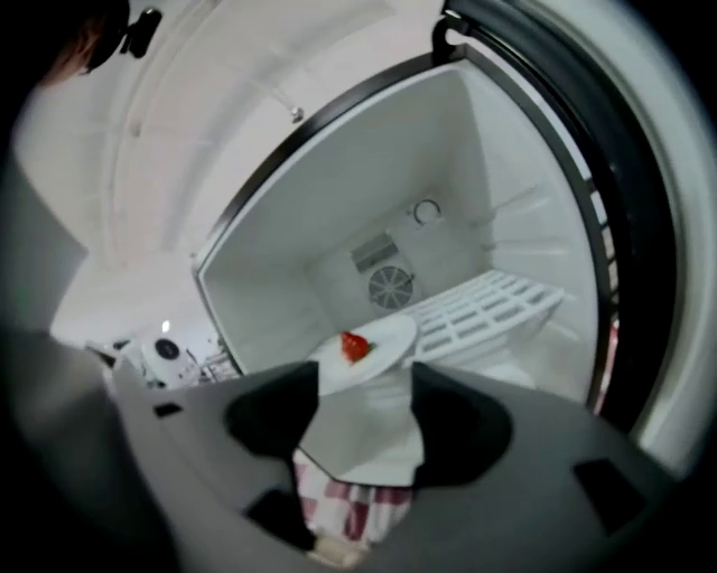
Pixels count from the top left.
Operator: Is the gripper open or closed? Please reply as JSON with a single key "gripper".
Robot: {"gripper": "open"}
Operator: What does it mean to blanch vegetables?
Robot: Boil briefly, then cool in ice water.
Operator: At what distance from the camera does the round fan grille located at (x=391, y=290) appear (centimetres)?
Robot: 30.8
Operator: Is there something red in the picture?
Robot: Yes, there is a small red item resting on a white surface.
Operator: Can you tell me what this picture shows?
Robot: A wide-angle view past a gripper's jaws into a mostly empty white fridge-like compartment, with a small red item on a white plate near a white rack.
